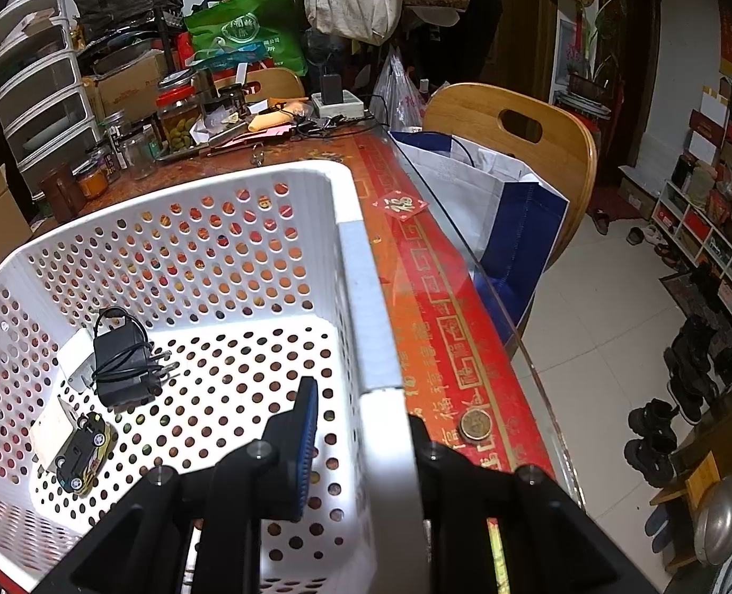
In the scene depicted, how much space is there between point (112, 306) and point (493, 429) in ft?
0.971

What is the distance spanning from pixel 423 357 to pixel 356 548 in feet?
0.451

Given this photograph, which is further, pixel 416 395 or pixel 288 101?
pixel 288 101

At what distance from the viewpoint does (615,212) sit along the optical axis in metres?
1.757

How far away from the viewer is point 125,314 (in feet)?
0.681

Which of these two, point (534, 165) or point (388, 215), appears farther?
point (534, 165)

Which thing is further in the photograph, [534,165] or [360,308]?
[534,165]

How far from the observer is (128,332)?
19.9 cm

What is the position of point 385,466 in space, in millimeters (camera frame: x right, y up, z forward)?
(5, -38, 66)

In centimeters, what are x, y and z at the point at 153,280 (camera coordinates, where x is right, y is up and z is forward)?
(-15.1, 1.2, 19.7)

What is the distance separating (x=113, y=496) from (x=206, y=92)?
719 mm

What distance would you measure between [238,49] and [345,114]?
23.93 inches

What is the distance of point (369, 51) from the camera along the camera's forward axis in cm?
76.8

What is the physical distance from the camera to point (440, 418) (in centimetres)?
19.6

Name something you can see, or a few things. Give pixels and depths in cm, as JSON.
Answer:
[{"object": "black adapter", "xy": [123, 362], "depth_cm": 18.4}, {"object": "red diamond sticker", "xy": [401, 206], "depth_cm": 36.8}, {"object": "small toy car", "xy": [82, 447], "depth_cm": 14.1}]

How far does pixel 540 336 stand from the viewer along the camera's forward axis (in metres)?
1.146

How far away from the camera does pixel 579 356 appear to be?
1077 millimetres

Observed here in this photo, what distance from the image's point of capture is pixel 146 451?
163 mm
